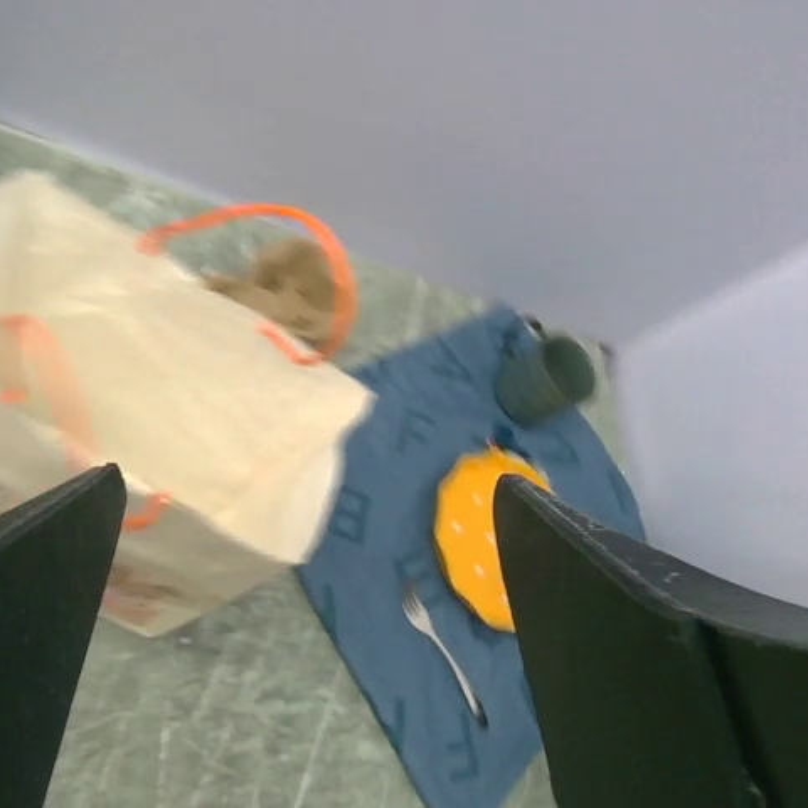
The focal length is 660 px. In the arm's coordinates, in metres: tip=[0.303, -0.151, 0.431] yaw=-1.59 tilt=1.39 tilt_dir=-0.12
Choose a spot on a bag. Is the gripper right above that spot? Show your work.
Bag: pixel (44, 349)
Where the gripper would land: (28, 663)
Offset right in the picture: about -0.047 m (measured in the arm's xy plane; from this camera angle, the point appears right of the landing spot)
Offset up in the picture: about 0.168 m
Picture right, in the arm's axes = (cos(yaw), sin(yaw)) = (cos(-1.59), sin(-1.59)) = (-0.019, -1.000)
Picture up, in the arm's axes = (-sin(yaw), cos(yaw)) = (1.000, -0.019)
Move = offset right * picture right + offset up * picture up = -0.047 * (-0.019, -1.000) + 0.168 * (1.000, -0.019) = (0.169, 0.044) m
Target = tip + move = (0.303, -0.151) + (0.169, 0.044) = (0.472, -0.107) m
Length of the move = sqrt(0.169^2 + 0.044^2) = 0.175 m
Lined up (within 0.02 m)? 0.175 >= 0.02, so no
